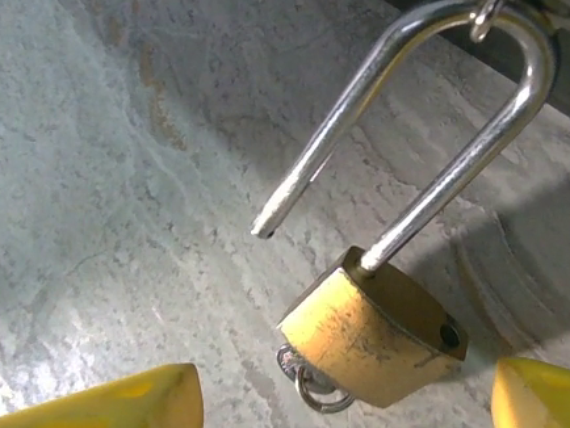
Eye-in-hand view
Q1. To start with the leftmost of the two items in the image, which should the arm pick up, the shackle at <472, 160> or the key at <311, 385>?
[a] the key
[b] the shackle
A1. [a]

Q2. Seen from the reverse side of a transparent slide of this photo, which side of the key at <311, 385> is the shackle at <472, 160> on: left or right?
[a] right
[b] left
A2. [b]

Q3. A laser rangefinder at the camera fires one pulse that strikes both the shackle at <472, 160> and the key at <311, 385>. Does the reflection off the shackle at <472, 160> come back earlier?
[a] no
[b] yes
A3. [b]

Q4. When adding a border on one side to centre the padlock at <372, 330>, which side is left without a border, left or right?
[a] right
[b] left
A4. [b]

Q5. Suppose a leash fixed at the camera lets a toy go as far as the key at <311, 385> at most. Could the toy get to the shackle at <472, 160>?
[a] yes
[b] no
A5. [a]

